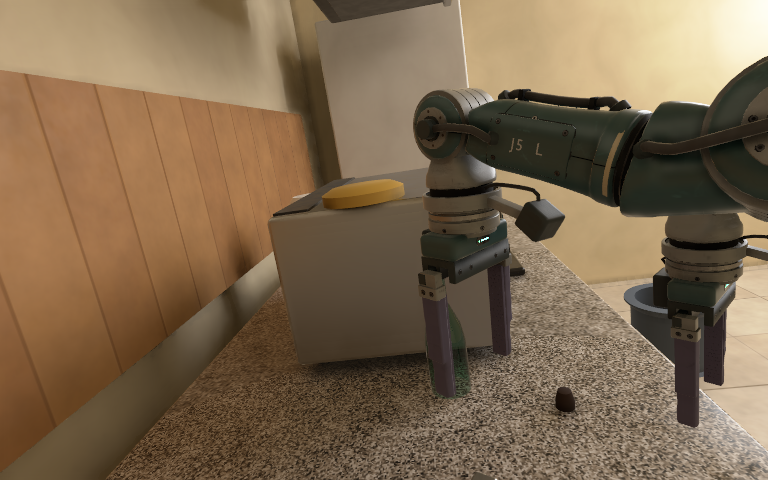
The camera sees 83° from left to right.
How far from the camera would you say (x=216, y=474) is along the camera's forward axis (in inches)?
25.37

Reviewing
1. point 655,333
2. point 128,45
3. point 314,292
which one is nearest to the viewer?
point 314,292

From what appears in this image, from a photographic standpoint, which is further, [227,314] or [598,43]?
[598,43]

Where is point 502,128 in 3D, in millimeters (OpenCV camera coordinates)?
(86, -81, 318)

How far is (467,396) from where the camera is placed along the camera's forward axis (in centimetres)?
73.5

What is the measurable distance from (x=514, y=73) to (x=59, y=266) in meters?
2.973

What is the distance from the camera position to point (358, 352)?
0.855 m

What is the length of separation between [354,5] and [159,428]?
1.794 metres

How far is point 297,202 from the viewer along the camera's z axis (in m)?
0.944

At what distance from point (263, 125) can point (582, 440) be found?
1.845 metres

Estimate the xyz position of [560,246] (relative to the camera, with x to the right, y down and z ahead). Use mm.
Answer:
(1349, 50, 3332)

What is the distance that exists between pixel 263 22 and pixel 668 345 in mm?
2709

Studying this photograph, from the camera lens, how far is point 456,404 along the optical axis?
28.27 inches

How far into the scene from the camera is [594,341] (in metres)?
0.842

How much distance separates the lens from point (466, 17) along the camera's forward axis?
3.005m

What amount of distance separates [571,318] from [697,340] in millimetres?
552

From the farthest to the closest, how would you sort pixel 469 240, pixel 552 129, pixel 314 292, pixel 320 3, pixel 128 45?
pixel 320 3, pixel 128 45, pixel 314 292, pixel 469 240, pixel 552 129

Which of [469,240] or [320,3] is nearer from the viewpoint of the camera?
[469,240]

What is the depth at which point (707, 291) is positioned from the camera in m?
0.408

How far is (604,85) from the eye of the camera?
3038 millimetres

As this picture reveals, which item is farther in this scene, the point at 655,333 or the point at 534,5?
the point at 534,5

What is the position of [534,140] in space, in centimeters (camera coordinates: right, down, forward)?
(10.4, -6.9, 30.2)

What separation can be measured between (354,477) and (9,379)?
1.943 ft
